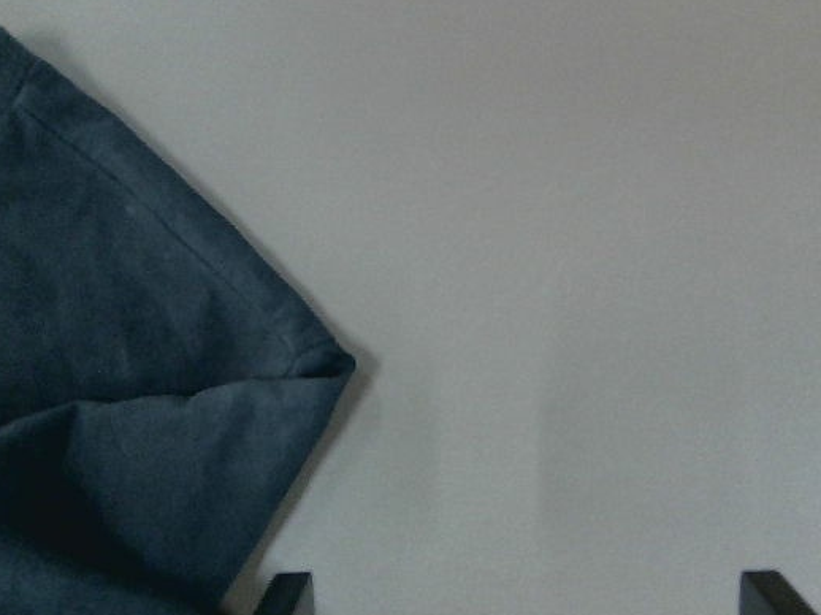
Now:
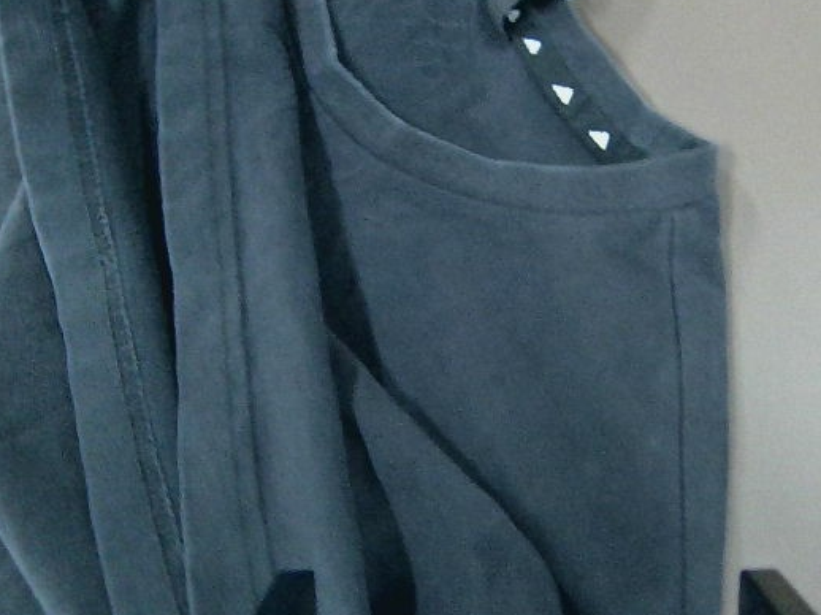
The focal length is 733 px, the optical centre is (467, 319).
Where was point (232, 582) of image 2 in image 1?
out of view
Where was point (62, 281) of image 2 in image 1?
out of view
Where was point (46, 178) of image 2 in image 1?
out of view
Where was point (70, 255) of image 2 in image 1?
out of view
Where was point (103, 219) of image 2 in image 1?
out of view
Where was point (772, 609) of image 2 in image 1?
on the gripper
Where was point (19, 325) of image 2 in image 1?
out of view
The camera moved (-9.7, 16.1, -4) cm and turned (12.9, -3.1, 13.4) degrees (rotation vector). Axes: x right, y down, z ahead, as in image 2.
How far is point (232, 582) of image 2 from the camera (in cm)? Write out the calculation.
Match in image 1: out of view, so can't triangulate
Depth by eye ≈ 20.2 cm
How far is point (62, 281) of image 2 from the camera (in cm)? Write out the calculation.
Match in image 1: out of view, so can't triangulate
Depth by eye ≈ 23.4 cm
